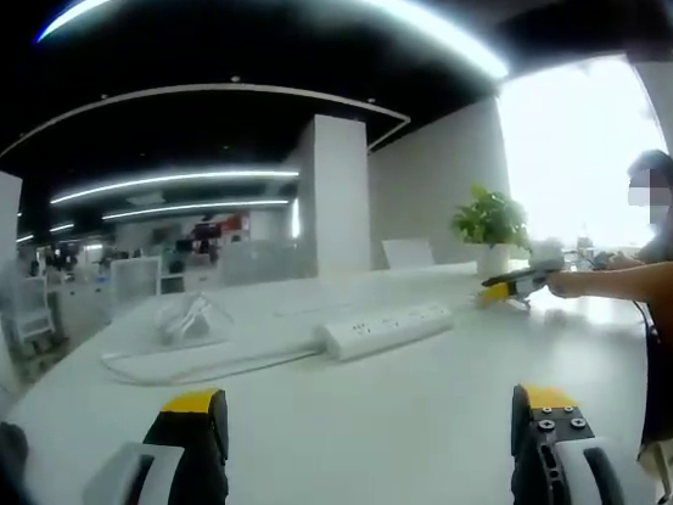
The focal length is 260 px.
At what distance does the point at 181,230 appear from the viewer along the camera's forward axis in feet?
12.740

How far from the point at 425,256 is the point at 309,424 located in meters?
1.594

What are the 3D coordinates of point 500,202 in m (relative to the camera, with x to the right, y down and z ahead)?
(0.595, -0.196, 0.794)

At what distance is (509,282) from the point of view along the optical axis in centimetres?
40.0

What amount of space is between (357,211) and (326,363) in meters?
2.741

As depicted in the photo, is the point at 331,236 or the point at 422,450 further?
the point at 331,236

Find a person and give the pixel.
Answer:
(668,229)

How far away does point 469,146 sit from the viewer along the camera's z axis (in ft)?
7.420

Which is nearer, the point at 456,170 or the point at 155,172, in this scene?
the point at 456,170

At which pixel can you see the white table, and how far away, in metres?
(364, 454), 0.128 metres

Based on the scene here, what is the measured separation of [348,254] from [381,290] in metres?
2.193

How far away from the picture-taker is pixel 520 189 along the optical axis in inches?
72.27

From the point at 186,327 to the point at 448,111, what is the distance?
3028 millimetres

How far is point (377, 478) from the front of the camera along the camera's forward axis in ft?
0.342

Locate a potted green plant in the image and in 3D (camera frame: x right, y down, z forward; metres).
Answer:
(491, 229), at (0.541, -0.091, 0.790)

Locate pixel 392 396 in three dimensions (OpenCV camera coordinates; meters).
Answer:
(0.047, 0.126, 0.198)

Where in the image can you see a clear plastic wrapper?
(191, 318)

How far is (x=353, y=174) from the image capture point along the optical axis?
2906 millimetres

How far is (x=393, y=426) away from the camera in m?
0.155

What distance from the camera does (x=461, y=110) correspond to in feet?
7.389
